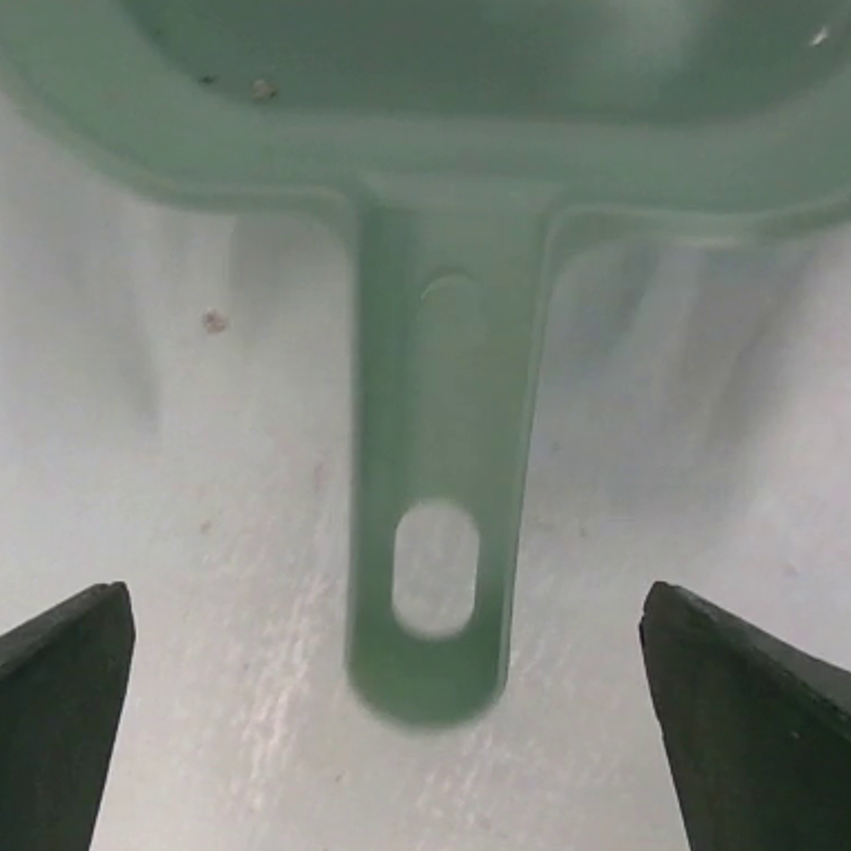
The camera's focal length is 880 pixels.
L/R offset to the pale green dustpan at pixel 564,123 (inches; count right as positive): +1
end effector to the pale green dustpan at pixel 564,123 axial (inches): 2
